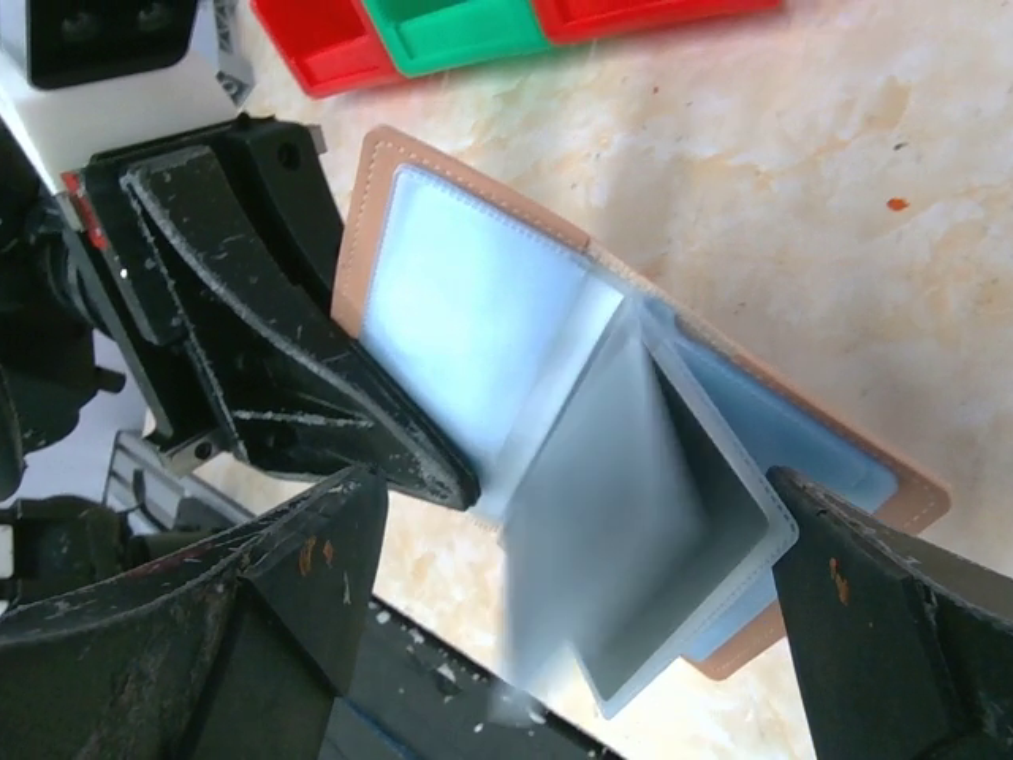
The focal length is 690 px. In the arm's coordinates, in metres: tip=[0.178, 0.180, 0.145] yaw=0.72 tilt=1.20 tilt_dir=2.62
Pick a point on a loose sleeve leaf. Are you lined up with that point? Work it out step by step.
Loose sleeve leaf: pixel (633, 554)
Going straight down, the gripper lands at: (589, 481)
Offset right in the picture: about 0.017 m
Offset up in the picture: about -0.015 m
Picture right, in the arm's axes = (cos(yaw), sin(yaw)) = (cos(0.72), sin(0.72)) = (0.752, 0.659)
Picture up, in the arm's axes = (-sin(yaw), cos(yaw)) = (-0.659, 0.752)
Move = offset right * picture right + offset up * picture up = 0.017 * (0.752, 0.659) + (-0.015) * (-0.659, 0.752) = (0.023, 0.000) m
Goal = tip + move = (0.178, 0.180) + (0.023, 0.000) = (0.201, 0.180) m
Distance to move = sqrt(0.023^2 + 0.000^2) = 0.023 m
Lined up (within 0.02 m)? 0.023 >= 0.02, so no
